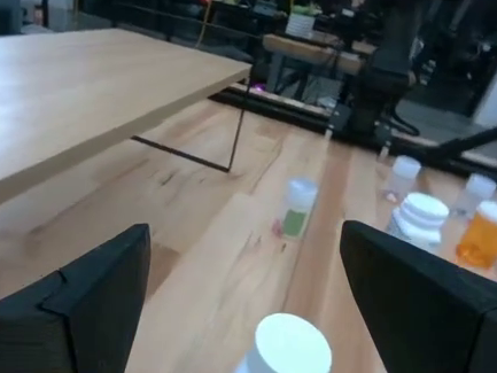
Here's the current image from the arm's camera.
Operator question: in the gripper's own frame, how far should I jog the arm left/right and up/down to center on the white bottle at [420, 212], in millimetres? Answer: Right by 184 mm, down by 95 mm.
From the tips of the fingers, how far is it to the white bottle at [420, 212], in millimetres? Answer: Roughly 299 mm.
